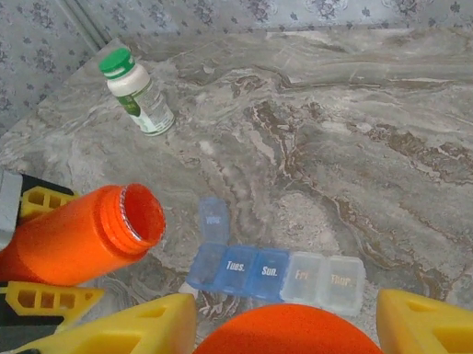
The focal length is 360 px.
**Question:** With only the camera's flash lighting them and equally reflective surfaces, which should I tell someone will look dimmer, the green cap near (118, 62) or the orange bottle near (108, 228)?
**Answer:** The green cap.

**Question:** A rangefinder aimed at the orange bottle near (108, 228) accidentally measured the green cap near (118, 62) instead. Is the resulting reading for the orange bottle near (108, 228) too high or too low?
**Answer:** Too high.

